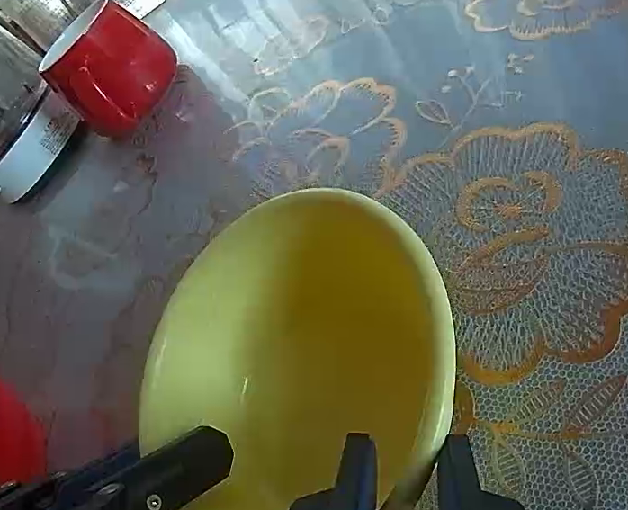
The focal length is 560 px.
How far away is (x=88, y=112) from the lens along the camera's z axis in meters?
0.38

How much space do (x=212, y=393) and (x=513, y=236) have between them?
119 mm

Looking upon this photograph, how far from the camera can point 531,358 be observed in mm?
155

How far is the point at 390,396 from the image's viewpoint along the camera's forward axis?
14.9cm

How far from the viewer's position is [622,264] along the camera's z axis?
15.2 cm

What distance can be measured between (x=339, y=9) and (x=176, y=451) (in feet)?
0.93

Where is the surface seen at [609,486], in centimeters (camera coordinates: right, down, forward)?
(7.8, 6.2, 12.3)

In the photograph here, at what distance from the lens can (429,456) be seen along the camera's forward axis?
0.353 ft

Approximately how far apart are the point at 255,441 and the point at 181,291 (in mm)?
58

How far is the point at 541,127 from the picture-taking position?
7.73 inches

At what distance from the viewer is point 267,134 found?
293 mm

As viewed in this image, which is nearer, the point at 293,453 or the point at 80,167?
the point at 293,453

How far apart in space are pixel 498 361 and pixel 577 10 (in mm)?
172

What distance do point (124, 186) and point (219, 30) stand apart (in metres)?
0.15

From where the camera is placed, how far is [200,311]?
0.625ft

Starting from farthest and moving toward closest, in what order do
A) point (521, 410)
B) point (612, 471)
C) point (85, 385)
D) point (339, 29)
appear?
1. point (339, 29)
2. point (85, 385)
3. point (521, 410)
4. point (612, 471)

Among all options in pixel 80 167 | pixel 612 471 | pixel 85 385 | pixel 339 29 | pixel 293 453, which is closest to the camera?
pixel 612 471

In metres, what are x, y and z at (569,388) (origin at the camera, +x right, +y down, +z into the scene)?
(0.073, 0.038, 0.144)

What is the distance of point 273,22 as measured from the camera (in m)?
0.37

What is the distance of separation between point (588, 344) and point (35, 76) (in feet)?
1.71

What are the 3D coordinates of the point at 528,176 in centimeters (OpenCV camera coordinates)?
(7.7, -2.9, 18.9)

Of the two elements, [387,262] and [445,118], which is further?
[445,118]

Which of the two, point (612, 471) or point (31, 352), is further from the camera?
point (31, 352)
